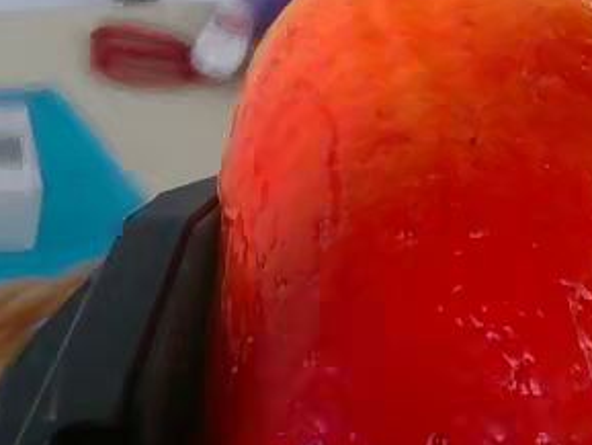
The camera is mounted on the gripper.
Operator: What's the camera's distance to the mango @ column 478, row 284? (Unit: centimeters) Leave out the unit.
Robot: 6.2
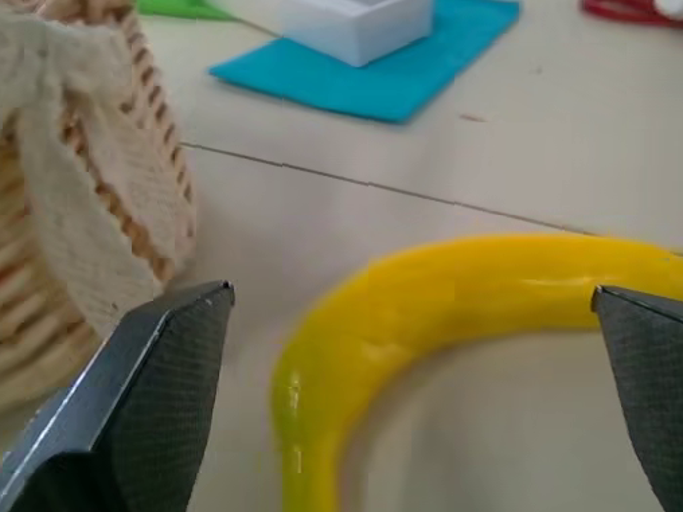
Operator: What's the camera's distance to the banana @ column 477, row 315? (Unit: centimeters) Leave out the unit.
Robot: 17.4
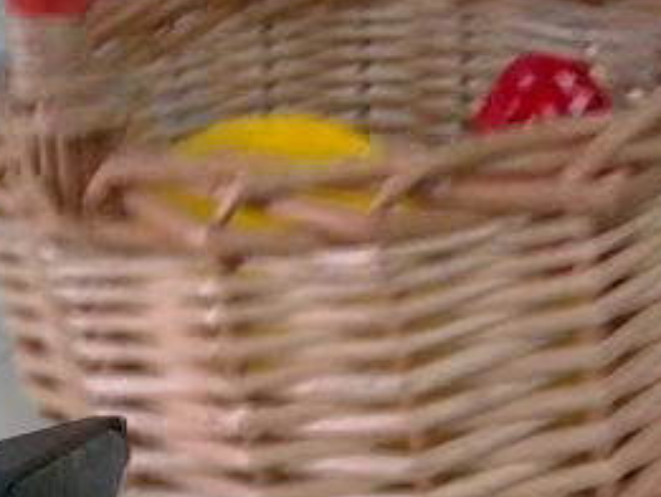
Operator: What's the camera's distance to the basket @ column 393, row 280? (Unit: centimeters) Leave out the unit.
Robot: 17.0
